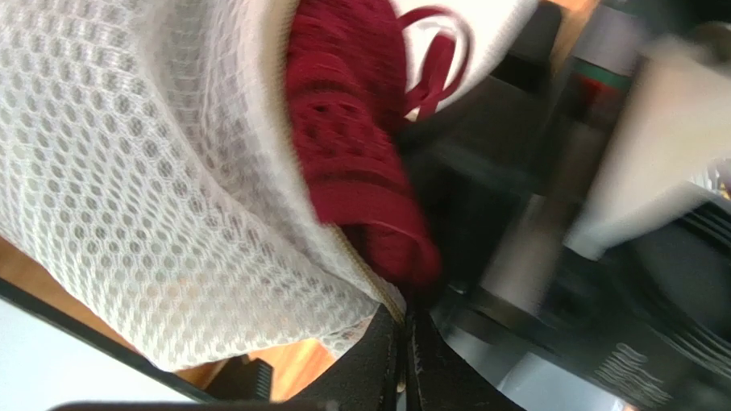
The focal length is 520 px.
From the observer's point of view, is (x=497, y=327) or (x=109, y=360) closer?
(x=497, y=327)

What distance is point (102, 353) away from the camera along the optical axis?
0.611 ft

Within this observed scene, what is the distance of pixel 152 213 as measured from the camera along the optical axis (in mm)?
123

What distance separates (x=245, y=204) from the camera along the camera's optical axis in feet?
0.40

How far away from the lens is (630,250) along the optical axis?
0.10 m

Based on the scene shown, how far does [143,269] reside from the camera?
0.13m

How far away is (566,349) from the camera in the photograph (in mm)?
115

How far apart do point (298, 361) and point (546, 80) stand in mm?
222

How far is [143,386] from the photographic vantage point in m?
0.20

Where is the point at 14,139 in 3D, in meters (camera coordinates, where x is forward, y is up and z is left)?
(0.119, 0.014, 0.075)

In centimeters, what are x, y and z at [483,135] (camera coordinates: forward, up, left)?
(10.2, 1.4, -2.3)

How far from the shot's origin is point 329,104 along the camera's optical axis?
121 millimetres

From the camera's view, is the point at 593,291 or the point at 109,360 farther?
the point at 109,360

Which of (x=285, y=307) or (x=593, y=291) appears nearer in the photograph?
(x=593, y=291)

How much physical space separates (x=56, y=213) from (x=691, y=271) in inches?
5.55

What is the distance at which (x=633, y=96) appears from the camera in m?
0.10

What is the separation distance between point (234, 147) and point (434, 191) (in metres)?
0.05

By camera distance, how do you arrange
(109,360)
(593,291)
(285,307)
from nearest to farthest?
(593,291)
(285,307)
(109,360)

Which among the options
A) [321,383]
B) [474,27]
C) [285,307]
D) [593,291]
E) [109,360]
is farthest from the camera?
[474,27]

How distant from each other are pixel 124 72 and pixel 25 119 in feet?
0.08

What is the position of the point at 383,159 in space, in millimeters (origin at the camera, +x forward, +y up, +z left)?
(120, 10, -4)

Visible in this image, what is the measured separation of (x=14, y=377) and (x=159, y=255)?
0.07 m

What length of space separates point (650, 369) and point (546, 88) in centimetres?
6.6
